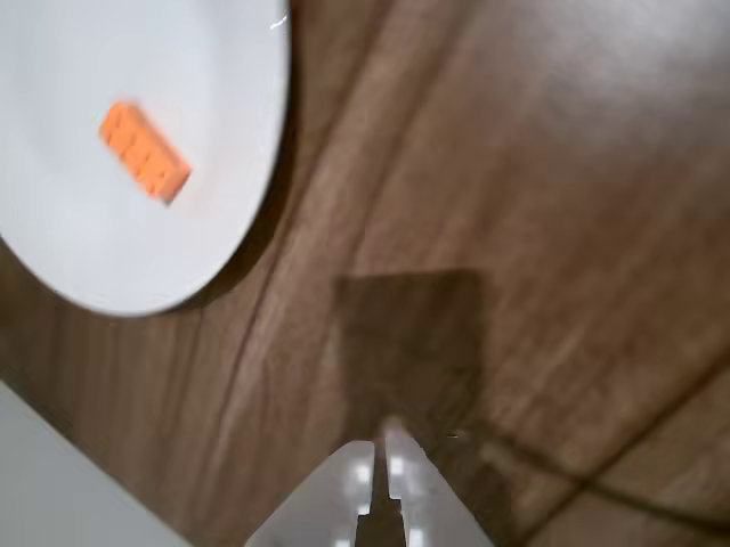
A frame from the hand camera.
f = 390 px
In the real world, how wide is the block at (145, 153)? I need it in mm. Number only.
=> 22
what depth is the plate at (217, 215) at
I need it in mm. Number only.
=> 157
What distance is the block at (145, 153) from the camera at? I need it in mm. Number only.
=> 163
